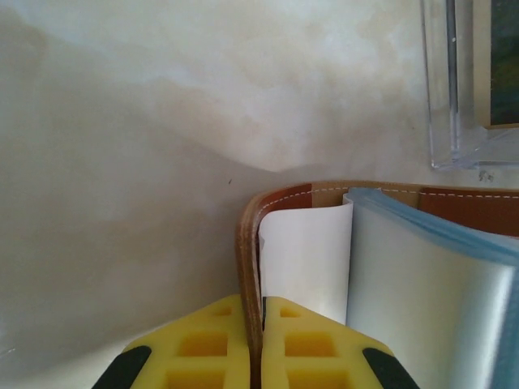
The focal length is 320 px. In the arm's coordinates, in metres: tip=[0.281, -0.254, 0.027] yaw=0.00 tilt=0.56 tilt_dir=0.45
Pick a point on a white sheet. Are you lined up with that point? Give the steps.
White sheet: pixel (308, 259)
Spot straight below the gripper: (235, 291)
Gap right in the picture ~ 0.025 m
Gap up in the picture ~ 0.009 m
Picture right, in the arm's axes = (cos(yaw), sin(yaw)) = (cos(0.00), sin(0.00)) = (1.000, 0.000)
Picture up, in the arm's axes = (-sin(yaw), cos(yaw)) = (0.000, 1.000)
Move = gap right * picture right + gap up * picture up = 0.025 * (1.000, 0.000) + 0.009 * (0.000, 1.000) = (0.025, 0.009) m
Goal = tip + move = (0.281, -0.254) + (0.025, 0.009) = (0.306, -0.245) m
Length of the move = sqrt(0.025**2 + 0.009**2) = 0.027 m
Lined up (within 0.02 m)? 0.027 >= 0.02, so no
